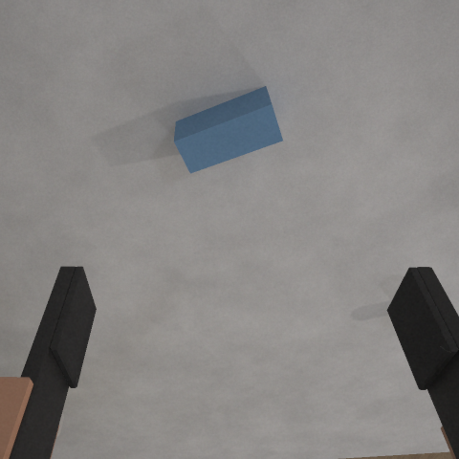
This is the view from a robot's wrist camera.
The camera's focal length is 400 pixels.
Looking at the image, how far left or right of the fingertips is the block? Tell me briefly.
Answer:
Looks like 1 mm to the left.
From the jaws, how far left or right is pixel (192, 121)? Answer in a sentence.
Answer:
It comes to 21 mm to the left.
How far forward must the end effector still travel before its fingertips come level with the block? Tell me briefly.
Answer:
109 mm from the fingertips.
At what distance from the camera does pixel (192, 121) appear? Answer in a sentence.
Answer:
It's 230 mm away.
